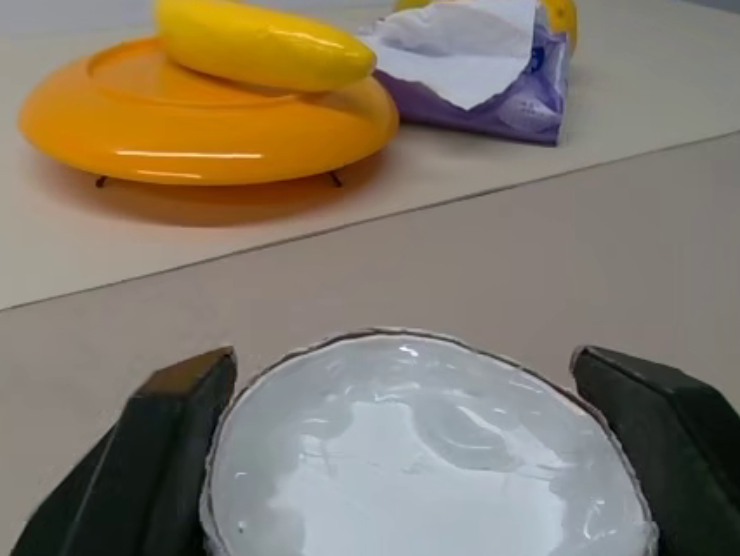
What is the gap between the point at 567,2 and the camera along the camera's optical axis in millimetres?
491

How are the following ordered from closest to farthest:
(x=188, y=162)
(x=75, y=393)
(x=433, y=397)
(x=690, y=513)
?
(x=690, y=513)
(x=433, y=397)
(x=75, y=393)
(x=188, y=162)

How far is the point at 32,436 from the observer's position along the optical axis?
185mm

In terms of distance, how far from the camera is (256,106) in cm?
30.6

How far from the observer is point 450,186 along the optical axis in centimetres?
34.6

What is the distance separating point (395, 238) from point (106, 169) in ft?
0.411

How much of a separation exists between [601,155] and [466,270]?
0.162 m

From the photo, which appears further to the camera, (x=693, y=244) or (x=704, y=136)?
(x=704, y=136)

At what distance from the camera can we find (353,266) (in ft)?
0.902

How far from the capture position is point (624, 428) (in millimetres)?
88

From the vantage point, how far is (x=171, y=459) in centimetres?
6.9

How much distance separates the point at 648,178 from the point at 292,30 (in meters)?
0.201

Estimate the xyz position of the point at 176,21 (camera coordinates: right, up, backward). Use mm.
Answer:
(-92, 122, -330)

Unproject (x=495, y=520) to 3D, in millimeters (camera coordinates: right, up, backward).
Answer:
(14, -27, -75)

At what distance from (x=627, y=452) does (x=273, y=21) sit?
0.275m

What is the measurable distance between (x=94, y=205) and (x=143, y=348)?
4.37 inches

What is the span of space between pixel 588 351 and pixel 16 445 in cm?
15.7

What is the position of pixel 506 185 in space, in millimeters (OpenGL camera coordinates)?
(68, 46, -352)

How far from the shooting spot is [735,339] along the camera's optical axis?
0.247 metres

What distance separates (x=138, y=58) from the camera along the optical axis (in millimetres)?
362

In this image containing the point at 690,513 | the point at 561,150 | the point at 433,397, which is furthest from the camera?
the point at 561,150

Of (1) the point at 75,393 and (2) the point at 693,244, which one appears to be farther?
(2) the point at 693,244

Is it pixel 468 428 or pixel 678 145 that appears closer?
pixel 468 428
